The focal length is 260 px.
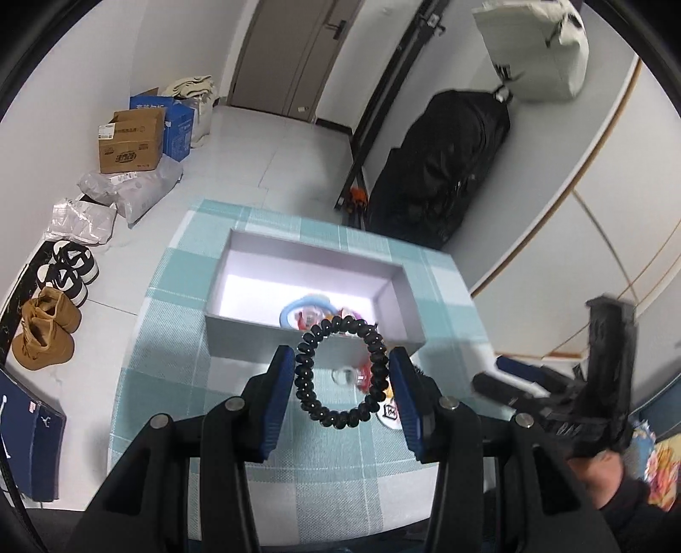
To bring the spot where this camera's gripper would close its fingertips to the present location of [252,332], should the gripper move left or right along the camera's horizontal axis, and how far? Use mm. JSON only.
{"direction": "left", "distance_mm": 61}

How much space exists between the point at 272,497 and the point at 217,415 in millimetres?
138

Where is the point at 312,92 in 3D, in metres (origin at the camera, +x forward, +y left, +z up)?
(1.838, 0.245, 1.762)

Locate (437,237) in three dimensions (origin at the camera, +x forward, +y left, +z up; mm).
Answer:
(534, -213, 114)

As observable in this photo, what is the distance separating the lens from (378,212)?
2.087 ft

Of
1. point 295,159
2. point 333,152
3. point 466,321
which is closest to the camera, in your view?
point 466,321

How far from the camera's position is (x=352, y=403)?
0.223 meters

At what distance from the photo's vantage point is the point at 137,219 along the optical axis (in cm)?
72.3

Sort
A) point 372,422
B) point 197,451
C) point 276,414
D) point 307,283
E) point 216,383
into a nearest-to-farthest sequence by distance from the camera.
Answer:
point 197,451
point 276,414
point 216,383
point 372,422
point 307,283

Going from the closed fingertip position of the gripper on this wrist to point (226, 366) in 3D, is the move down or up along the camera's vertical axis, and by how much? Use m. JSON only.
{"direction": "down", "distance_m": 0.030}

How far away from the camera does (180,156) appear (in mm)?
1015

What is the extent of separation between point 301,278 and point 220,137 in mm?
1628

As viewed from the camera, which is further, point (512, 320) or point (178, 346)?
point (512, 320)

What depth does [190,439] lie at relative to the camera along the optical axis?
0.062 metres

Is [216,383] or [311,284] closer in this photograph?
[216,383]

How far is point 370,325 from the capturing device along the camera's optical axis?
128 millimetres

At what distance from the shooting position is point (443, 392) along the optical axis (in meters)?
0.261

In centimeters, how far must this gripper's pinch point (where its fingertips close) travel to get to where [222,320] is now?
8.7

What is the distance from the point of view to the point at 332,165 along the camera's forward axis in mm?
1557

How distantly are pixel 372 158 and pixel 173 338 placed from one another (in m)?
1.429

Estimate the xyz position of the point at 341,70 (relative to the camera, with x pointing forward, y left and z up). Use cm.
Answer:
(167.7, -1.2, 190.0)

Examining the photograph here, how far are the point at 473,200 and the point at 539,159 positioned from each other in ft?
0.670

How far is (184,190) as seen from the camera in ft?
3.064

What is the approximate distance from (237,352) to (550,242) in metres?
0.568

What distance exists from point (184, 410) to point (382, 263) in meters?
0.232

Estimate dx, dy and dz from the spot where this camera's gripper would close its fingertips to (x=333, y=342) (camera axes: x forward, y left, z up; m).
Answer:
(0.065, 0.004, -0.005)

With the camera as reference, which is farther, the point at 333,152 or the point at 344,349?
the point at 333,152
